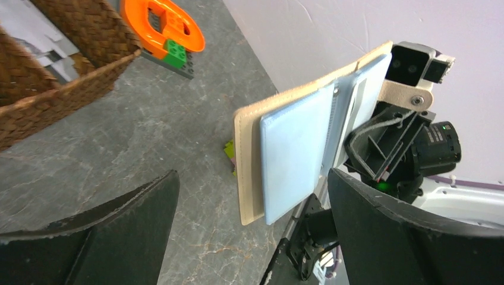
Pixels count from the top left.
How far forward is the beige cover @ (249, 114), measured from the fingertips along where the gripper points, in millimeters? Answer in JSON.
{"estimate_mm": 12}

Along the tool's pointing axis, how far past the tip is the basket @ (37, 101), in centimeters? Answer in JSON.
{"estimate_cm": 5.4}

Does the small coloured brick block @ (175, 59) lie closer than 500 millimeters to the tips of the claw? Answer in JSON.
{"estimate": true}

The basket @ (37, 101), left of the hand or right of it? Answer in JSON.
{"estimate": "left"}

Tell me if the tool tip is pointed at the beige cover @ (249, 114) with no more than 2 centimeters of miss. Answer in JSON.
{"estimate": false}

